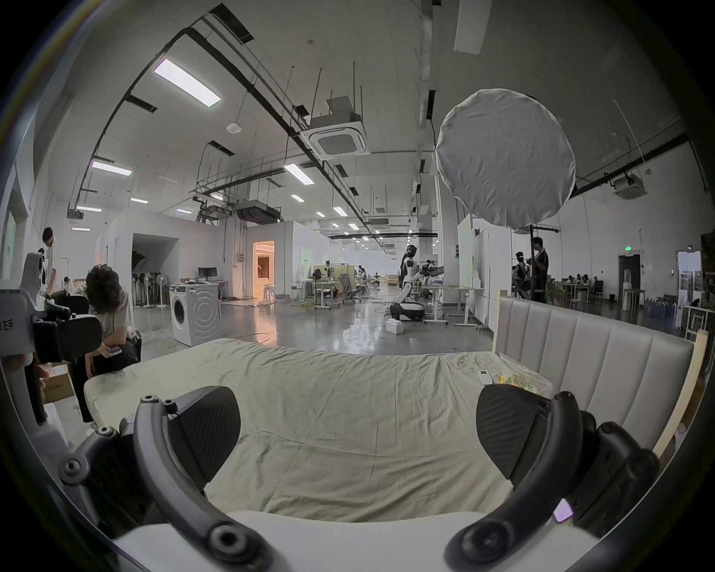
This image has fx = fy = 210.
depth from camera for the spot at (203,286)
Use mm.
2410 mm.
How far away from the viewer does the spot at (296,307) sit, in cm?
630.0 cm.
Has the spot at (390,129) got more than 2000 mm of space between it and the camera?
Yes.
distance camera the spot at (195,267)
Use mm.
6020 mm.
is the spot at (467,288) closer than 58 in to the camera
No.
